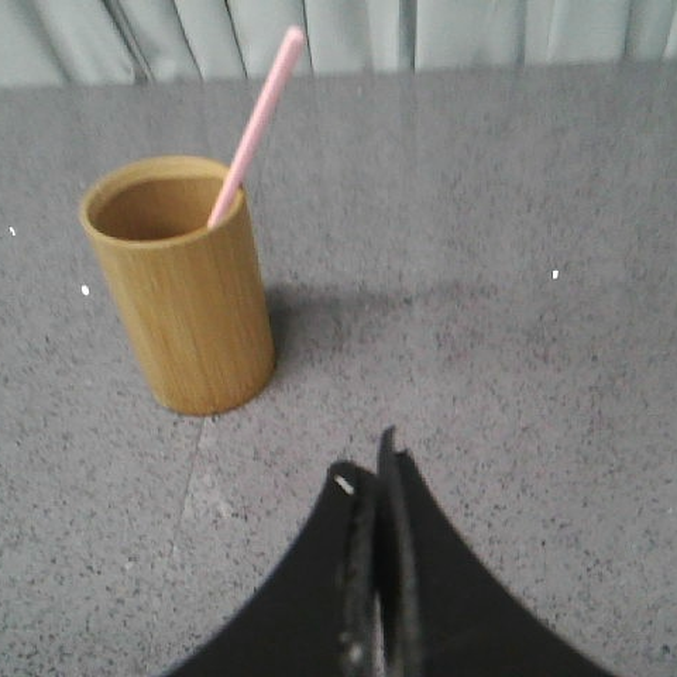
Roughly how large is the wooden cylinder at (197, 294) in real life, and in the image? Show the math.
Actual span: about 14.9 cm
Edge pixels: (143, 160), (242, 403)
Span in pixels = sqrt((242 - 143)^2 + (403 - 160)^2) = 262 px
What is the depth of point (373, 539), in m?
0.09
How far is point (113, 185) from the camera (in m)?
0.37
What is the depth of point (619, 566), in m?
0.34
